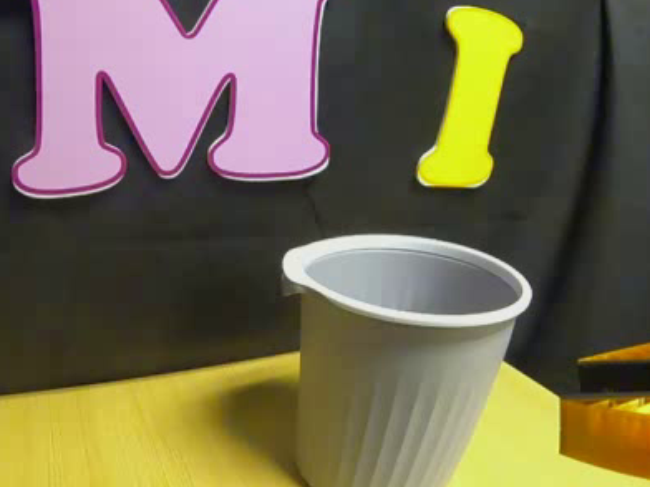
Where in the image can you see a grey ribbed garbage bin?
(400, 373)
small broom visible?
nope
